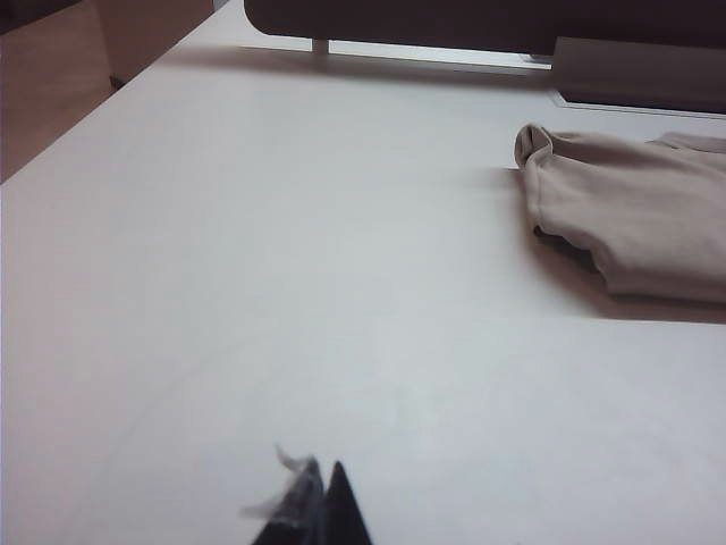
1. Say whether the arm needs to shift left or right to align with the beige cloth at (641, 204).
right
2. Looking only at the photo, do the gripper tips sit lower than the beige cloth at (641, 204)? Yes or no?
yes
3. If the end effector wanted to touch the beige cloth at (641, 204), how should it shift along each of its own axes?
right 19.1 centimetres, down 5.2 centimetres, forward 27.1 centimetres
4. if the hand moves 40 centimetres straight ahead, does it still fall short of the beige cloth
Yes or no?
no
